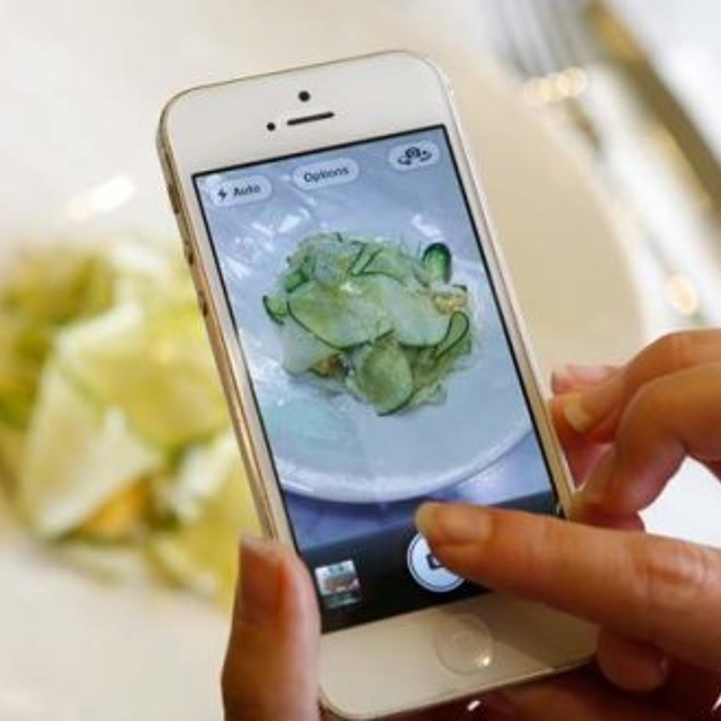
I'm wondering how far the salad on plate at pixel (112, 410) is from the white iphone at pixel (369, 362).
Between the white iphone at pixel (369, 362) and the salad on plate at pixel (112, 410), the distance is 145 mm.

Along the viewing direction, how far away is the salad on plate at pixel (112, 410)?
From the lens, the salad on plate at pixel (112, 410) is about 563 mm away.

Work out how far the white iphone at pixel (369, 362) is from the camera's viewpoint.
In this image, the depth of the white iphone at pixel (369, 362) is roughly 432 mm.

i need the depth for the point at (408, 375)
The image puts the point at (408, 375) at a depth of 435 mm.

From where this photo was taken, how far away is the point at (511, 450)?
The z-distance from the camera to the point at (511, 450) is 437 mm.

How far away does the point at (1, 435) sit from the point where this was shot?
The camera is separated from the point at (1, 435) by 549 mm.

